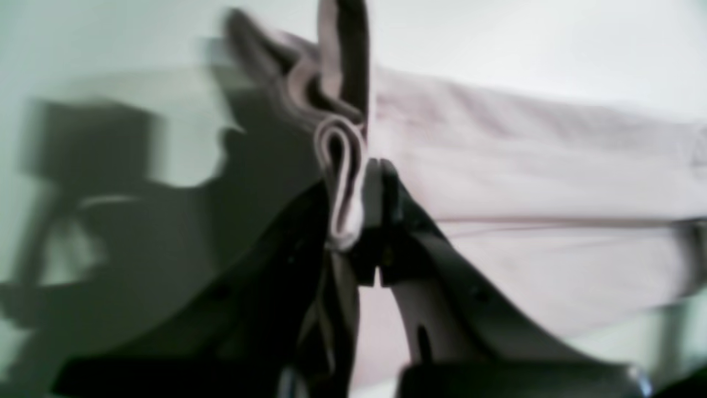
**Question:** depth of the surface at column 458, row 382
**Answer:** 3.9 cm.

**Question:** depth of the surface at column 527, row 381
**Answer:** 3.9 cm.

